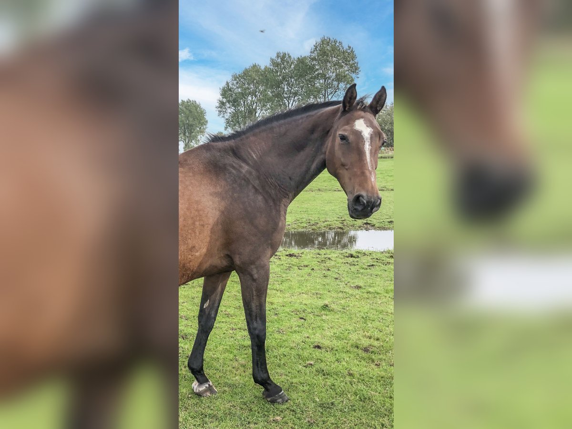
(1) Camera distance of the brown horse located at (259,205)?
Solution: ~2.35 metres.
